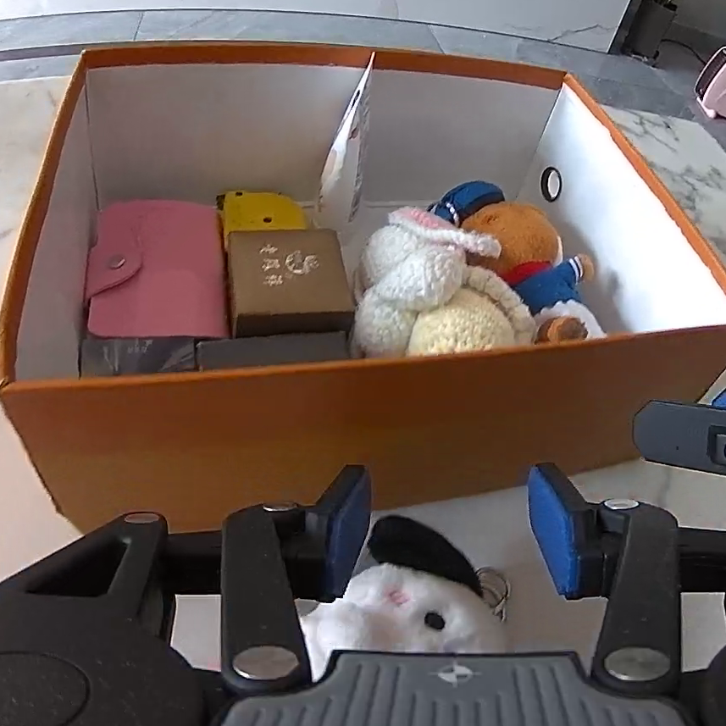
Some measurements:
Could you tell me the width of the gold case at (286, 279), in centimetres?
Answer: 5.9 centimetres
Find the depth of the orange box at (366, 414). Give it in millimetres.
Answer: 211 millimetres
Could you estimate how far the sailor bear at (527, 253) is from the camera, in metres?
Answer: 0.336 metres
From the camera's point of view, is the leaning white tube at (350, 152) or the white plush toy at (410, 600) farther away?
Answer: the leaning white tube
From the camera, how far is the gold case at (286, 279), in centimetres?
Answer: 29.8 centimetres
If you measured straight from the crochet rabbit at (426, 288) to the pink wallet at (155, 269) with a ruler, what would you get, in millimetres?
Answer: 151 millimetres
